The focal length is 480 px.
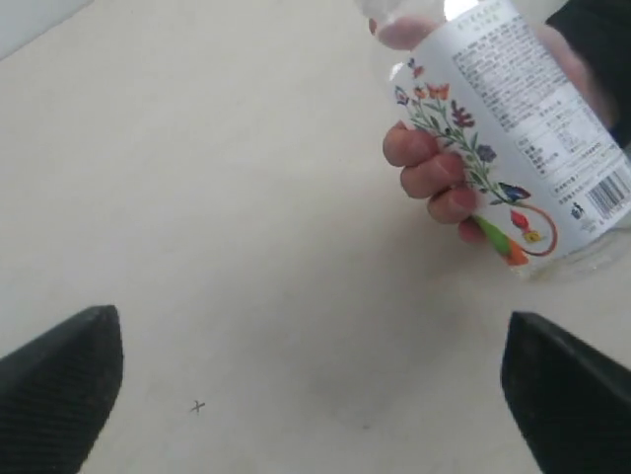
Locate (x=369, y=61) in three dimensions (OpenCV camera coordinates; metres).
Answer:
(0.047, -0.128, 0.409)

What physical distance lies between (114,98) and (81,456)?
384 millimetres

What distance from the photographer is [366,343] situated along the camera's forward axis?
1.019 feet

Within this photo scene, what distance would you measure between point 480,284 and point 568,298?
5.2 cm

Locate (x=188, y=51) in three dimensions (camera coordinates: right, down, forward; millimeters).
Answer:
(-113, -148, 443)

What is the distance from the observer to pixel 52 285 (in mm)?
358

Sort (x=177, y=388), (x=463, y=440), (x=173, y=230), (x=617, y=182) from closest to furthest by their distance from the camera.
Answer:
1. (x=617, y=182)
2. (x=463, y=440)
3. (x=177, y=388)
4. (x=173, y=230)

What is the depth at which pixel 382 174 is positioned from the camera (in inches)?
14.22

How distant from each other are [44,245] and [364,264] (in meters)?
0.244

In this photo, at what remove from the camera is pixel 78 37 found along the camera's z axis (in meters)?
0.471

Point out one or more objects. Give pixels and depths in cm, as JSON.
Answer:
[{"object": "white flowered label", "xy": [523, 128], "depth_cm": 19.5}]

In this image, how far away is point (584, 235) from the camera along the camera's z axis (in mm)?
195

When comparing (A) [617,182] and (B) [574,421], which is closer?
(B) [574,421]

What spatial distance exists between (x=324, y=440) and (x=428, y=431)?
0.061 meters

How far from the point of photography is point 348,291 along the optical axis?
1.071 feet

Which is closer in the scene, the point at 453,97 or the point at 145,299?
the point at 453,97

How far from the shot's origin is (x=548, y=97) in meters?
0.196

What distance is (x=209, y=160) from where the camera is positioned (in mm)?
388
